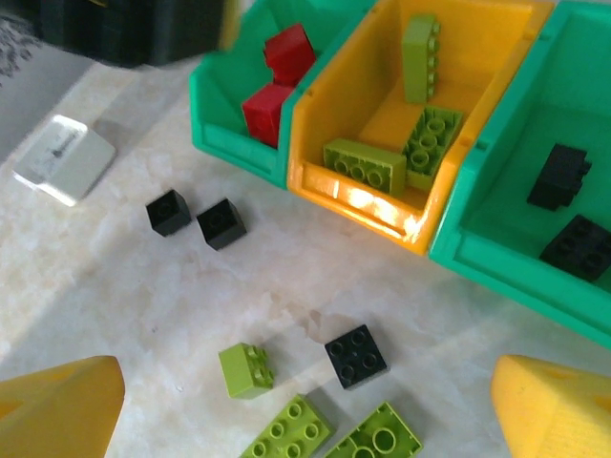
What's the depth of the orange-yellow container at x=353, y=102 in this frame? No need to be exact. Use a full sentence. Answer: Looking through the camera, the orange-yellow container at x=353, y=102 is about 0.31 m away.
What's the depth of the small black plastic brick at x=357, y=360 in this frame? No need to be exact. Use a full sentence. Answer: Looking through the camera, the small black plastic brick at x=357, y=360 is about 0.24 m away.
What's the depth of the black square at x=221, y=224 in this frame? No need to be exact. Use a full sentence. Answer: Looking through the camera, the black square at x=221, y=224 is about 0.32 m away.
How wide should I open the fingers to get around the black square at x=221, y=224? No need to be exact. Use a full sentence. Answer: The black square at x=221, y=224 measures 0.03 m across.
